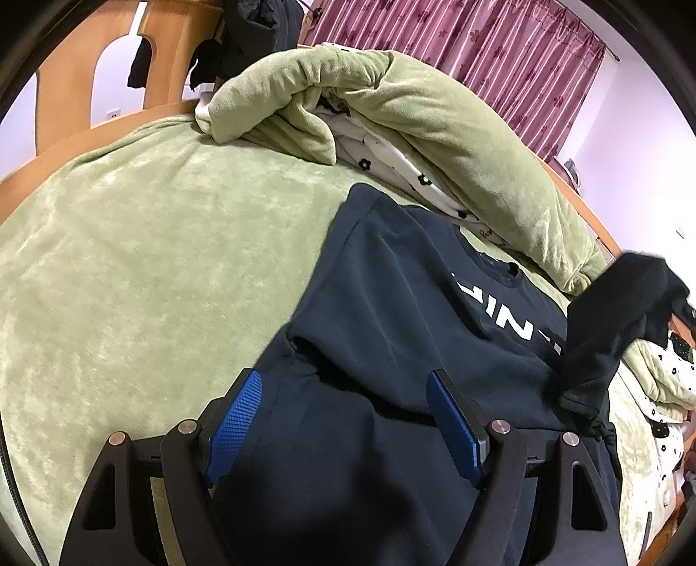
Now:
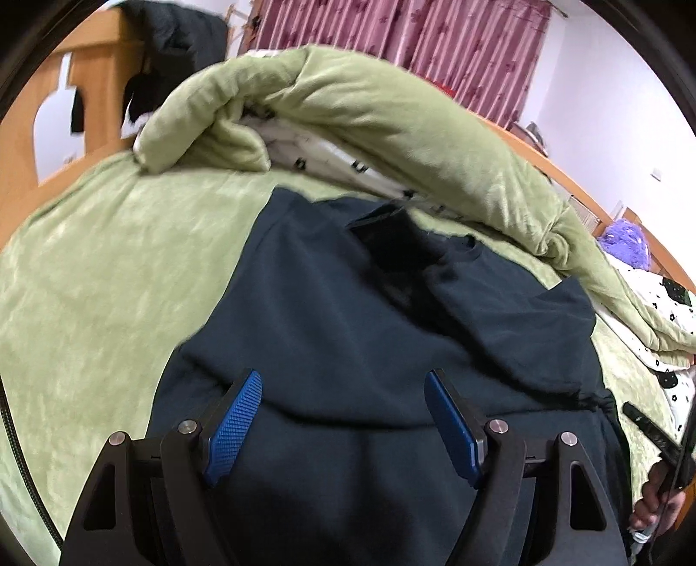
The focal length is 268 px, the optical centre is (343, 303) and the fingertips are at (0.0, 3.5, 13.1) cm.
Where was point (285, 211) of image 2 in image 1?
[368, 209]
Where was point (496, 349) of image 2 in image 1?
[530, 370]
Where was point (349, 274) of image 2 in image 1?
[430, 282]
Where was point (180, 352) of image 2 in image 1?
[288, 333]
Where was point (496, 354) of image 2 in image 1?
[529, 374]
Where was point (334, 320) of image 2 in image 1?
[424, 323]
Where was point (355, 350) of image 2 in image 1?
[436, 353]
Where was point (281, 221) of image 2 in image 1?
[365, 219]
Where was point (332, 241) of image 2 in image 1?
[416, 247]
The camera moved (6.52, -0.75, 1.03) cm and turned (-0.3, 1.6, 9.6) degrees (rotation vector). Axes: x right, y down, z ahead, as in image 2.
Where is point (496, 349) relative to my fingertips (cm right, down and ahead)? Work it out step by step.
Match in image 1: (530, 370)
Lens distortion: too large to triangulate
Depth ~ 21.2 cm
Right of the camera ~ 13.8 cm
Down from the camera ~ 4.2 cm
From the fingertips = (right, down, depth) - fingertips = (13.8, 4.2, 21.2) - (0.0, 3.5, 13.1) = (13.8, 0.7, 8.1) cm
If I closed now, would that point be between the fingertips? no
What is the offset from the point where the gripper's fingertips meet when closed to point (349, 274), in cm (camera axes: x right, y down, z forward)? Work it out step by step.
Match in image 1: (430, 282)
Lens distortion: small
Without the rotation = (430, 282) rotated by (0.3, -1.6, -9.6) degrees = (417, 267)
Parallax in x = 417 - 349 = 68 px
Pixels from centre = 417 - 343 = 74 px
Depth = (focal length * move right - pixels from centre * move ahead) / parallax = (268 * 6.52 - 74 * 1.03) / 68 = (1747.36 - 76.22) / 68 = 1671.14 / 68 = 24.6 cm
Right of the camera = (x - centre x) * depth / focal length = (349 - 343) * 24.6 / 268 = 0.6 cm
Down from the camera = (y - centre y) * depth / focal length = (274 - 303) * 24.6 / 268 = -2.7 cm
From the fingertips = (right, down, depth) - fingertips = (0.6, -2.7, 24.6) - (0.0, 3.5, 13.1) = (0.6, -6.2, 11.5) cm
If I closed now, would that point be between the fingertips? no
